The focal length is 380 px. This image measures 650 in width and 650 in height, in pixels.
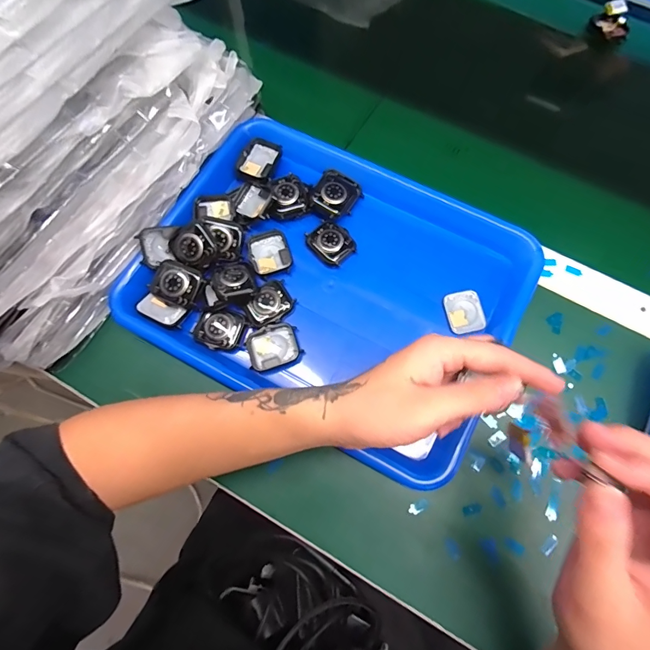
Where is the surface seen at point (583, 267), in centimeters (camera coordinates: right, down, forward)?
(25.7, -5.6, 36.0)

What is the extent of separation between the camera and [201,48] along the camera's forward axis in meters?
0.331

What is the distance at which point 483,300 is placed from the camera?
1.156 ft

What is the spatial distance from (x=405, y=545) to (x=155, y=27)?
0.462 metres

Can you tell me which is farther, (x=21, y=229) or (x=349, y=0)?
(x=349, y=0)

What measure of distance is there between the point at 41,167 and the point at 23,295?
97mm

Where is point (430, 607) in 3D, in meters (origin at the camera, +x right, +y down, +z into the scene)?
(0.085, 0.223, 0.297)

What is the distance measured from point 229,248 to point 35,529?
246mm

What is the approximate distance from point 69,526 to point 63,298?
0.569 feet

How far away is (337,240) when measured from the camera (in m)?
0.368

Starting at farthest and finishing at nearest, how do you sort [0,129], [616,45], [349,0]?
[349,0] → [616,45] → [0,129]

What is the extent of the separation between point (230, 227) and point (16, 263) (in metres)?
0.163

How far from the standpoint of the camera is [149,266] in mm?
366

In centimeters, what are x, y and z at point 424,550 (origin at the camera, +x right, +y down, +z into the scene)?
(8.2, 18.4, 30.6)

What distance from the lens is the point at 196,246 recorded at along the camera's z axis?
356 mm

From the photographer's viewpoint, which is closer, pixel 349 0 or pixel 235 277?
pixel 235 277

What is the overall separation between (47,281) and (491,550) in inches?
16.38

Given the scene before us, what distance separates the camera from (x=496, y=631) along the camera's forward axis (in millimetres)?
282

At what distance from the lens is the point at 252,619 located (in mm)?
385

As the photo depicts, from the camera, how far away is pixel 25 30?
0.811 ft

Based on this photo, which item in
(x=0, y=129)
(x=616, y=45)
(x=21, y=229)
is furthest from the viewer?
(x=616, y=45)

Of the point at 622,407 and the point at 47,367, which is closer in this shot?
the point at 622,407

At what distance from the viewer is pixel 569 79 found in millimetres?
859
